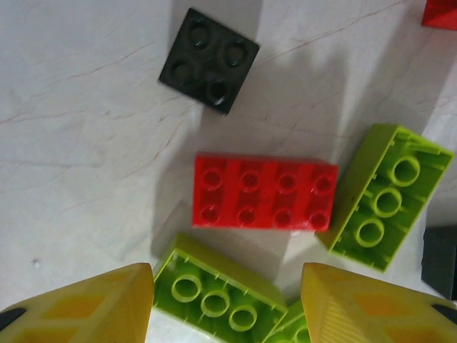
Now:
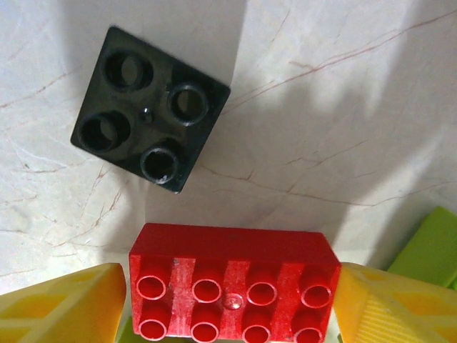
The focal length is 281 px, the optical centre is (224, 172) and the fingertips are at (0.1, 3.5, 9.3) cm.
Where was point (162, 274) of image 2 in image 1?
[219, 170]
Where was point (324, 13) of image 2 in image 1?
[311, 7]
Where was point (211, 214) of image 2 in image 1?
[241, 145]
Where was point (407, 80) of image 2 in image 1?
[364, 49]
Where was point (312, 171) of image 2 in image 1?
[308, 112]
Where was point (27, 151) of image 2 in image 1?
[109, 102]
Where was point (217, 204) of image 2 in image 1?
[245, 139]
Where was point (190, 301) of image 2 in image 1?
[236, 193]
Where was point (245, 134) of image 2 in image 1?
[264, 87]
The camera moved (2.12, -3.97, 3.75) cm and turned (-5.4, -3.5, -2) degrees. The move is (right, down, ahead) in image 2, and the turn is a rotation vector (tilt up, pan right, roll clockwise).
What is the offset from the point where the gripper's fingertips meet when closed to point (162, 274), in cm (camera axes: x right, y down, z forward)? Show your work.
Match in image 1: (219, 170)
Lens distortion: small
With the camera's turn undone = (219, 170) rotated by (5.4, 3.5, 2) degrees = (237, 144)
Parallax in y = 144 - 274 = -130 px
Pixels from centre = 144 - 172 = -28 px
Depth = (focal length · move down - pixels from centre · move ahead) / parallax = (281 · (-3.97) - (-28) · 3.75) / (-130) = (-1115.57 - (-105)) / (-130) = -1010.57 / (-130) = 7.8 cm
Right of the camera = (x - centre x) · depth / focal length = (162 - 224) · 7.8 / 281 = -1.7 cm
Down from the camera = (y - centre y) · depth / focal length = (274 - 172) · 7.8 / 281 = 2.8 cm
From the fingertips = (right, down, depth) - fingertips = (-1.7, 2.8, 7.8) - (0.1, 3.5, 9.3) = (-1.8, -0.7, -1.5) cm
Between the fingers? maybe
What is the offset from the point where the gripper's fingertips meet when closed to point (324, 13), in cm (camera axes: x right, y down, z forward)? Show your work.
Match in image 1: (311, 7)
Lens distortion: small
With the camera's turn undone = (311, 7) rotated by (5.4, 3.5, 2) degrees = (343, -31)
Parallax in y = -31 - 13 = -44 px
Pixels from centre = -31 - 172 = -203 px
Depth = (focal length · move down - pixels from centre · move ahead) / parallax = (281 · (-3.97) - (-203) · 3.75) / (-44) = (-1115.57 - (-761.25)) / (-44) = -354.32 / (-44) = 8.1 cm
Right of the camera = (x - centre x) · depth / focal length = (324 - 224) · 8.1 / 281 = 2.9 cm
Down from the camera = (y - centre y) · depth / focal length = (13 - 172) · 8.1 / 281 = -4.6 cm
From the fingertips = (right, down, depth) - fingertips = (2.9, -4.6, 8.1) - (0.1, 3.5, 9.3) = (2.8, -8.1, -1.2) cm
Between the fingers? no
